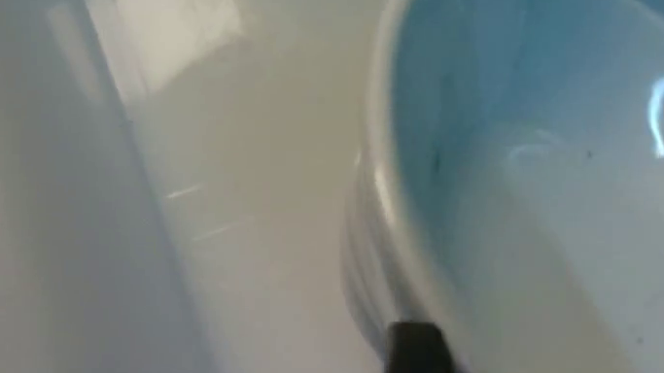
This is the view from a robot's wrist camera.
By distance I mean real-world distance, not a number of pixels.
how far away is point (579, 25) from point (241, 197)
about 6.6 inches
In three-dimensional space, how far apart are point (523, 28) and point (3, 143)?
about 8.9 inches
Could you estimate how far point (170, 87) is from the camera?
about 14.1 inches
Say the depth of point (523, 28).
about 8.3 inches
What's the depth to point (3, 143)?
about 13.9 inches
